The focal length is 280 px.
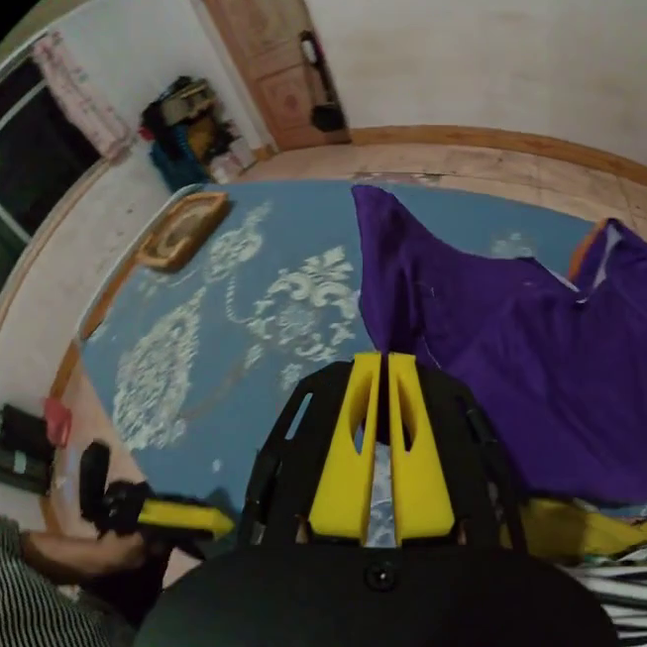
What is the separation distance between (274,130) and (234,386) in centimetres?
279.9

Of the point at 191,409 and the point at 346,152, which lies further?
the point at 346,152

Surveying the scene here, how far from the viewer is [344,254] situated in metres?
0.61

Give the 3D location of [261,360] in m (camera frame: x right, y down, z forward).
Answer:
(-0.125, 0.069, 0.543)

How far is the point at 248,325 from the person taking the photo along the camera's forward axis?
24.07 inches

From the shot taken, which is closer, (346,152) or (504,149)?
(504,149)

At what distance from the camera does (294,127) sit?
2.30 m

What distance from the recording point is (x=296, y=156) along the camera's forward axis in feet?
7.89

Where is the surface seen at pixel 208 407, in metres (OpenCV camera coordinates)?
(-0.242, 0.164, 0.535)

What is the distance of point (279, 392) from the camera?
0.48 meters

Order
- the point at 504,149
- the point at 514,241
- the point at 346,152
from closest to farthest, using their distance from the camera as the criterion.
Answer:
the point at 514,241
the point at 504,149
the point at 346,152

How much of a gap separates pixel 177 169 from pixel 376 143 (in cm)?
194.3

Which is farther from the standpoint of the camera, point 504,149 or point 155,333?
point 504,149

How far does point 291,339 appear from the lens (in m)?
0.54

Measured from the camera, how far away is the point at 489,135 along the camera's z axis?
1469 millimetres

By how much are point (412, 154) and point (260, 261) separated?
5.455ft

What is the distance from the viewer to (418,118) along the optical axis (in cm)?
167.0

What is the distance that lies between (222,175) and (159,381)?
8.425 feet

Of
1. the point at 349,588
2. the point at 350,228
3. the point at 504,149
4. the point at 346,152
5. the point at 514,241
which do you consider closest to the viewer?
the point at 349,588

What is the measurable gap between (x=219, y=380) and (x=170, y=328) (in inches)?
11.93

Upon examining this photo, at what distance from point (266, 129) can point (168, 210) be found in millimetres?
2005

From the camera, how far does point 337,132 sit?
2.15 m

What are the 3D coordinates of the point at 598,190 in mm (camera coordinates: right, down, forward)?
(1598, -917, 1034)
